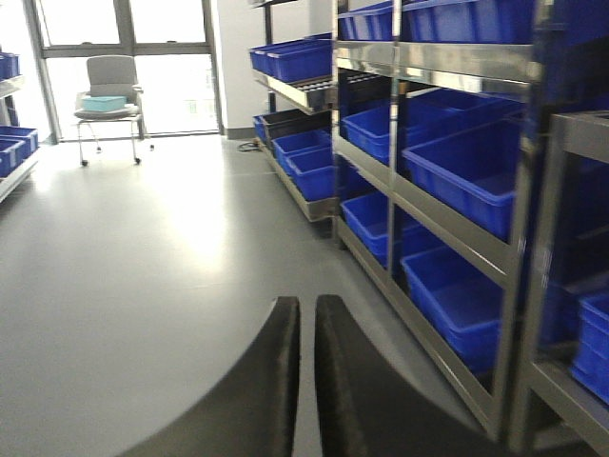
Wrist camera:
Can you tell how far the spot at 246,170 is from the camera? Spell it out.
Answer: three hundred eighty centimetres
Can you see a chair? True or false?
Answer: true
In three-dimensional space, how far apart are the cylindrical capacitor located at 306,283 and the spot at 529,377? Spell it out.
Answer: can't see any cylindrical capacitor
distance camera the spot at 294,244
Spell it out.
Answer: two hundred forty-six centimetres
